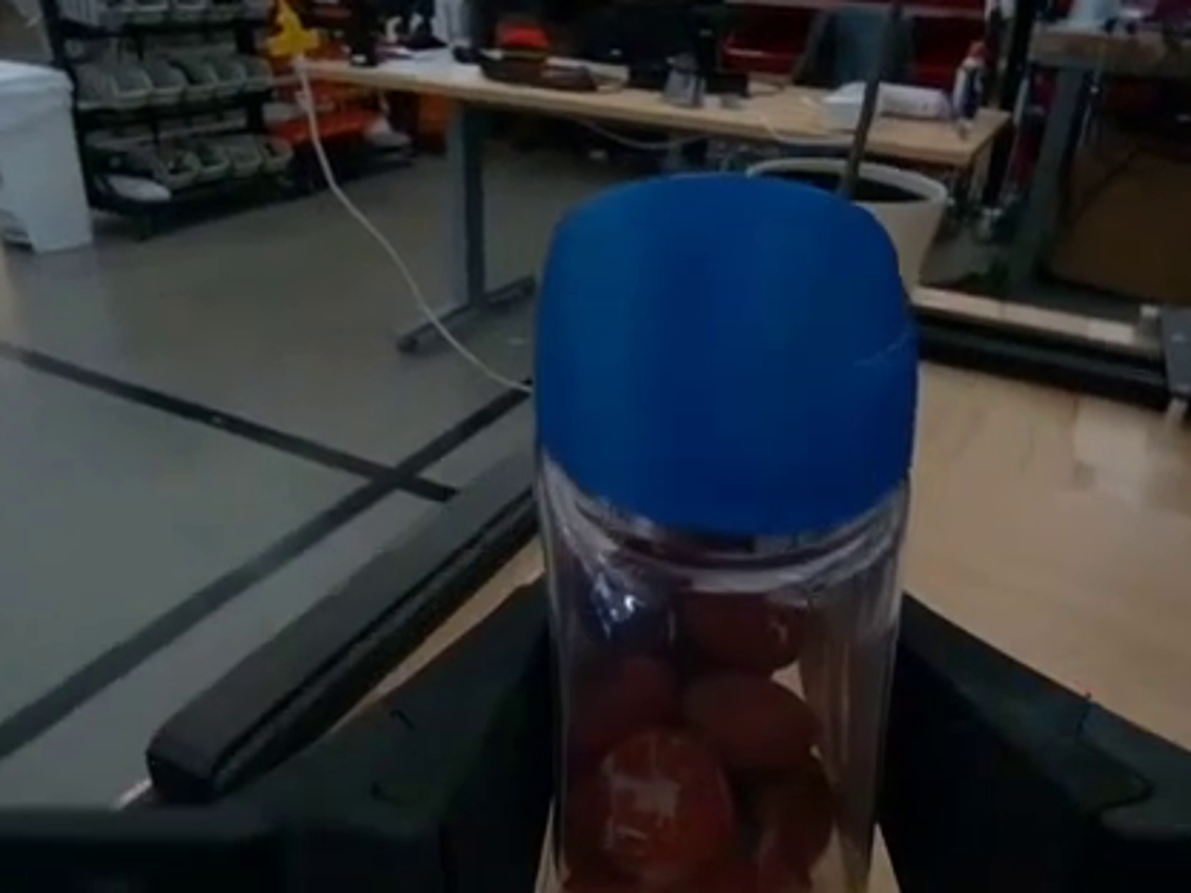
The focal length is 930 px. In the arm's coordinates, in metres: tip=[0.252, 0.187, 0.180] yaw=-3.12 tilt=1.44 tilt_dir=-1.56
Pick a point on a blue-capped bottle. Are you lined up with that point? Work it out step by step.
Blue-capped bottle: pixel (717, 528)
Going straight down, the gripper lands at: (715, 639)
Offset right in the picture ≈ -0.003 m
Offset up in the picture ≈ -0.021 m (as if seen from straight overhead; perspective puts the point's pixel above the landing spot)
Picture right, in the arm's axes = (cos(yaw), sin(yaw)) = (cos(-3.12), sin(-3.12)) = (-1.000, -0.022)
Picture up, in the arm's axes = (-sin(yaw), cos(yaw)) = (0.022, -1.000)
Move = offset right × picture right + offset up × picture up = -0.003 × (-1.000, -0.022) + (-0.021) × (0.022, -1.000) = (0.003, 0.021) m
Goal = tip + move = (0.252, 0.187) + (0.003, 0.021) = (0.255, 0.208) m
Length of the move = √(0.003² + 0.021²) = 0.021 m
Lined up (within 0.02 m)? 0.021 ≥ 0.02, so no
